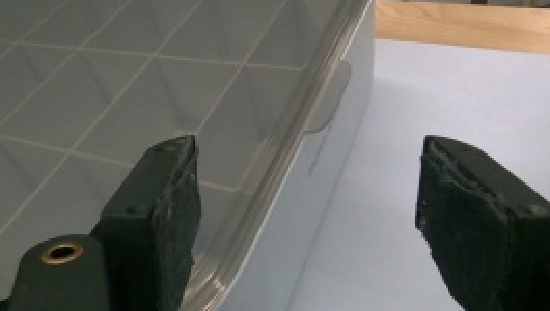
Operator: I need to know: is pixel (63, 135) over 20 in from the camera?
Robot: No.
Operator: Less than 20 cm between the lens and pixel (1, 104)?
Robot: No.
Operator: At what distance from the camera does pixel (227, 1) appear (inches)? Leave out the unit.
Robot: 11.2
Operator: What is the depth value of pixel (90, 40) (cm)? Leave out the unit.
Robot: 29.4
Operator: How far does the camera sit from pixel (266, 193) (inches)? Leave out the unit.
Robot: 6.1
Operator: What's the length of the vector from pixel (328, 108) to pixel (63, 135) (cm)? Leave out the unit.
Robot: 14.7
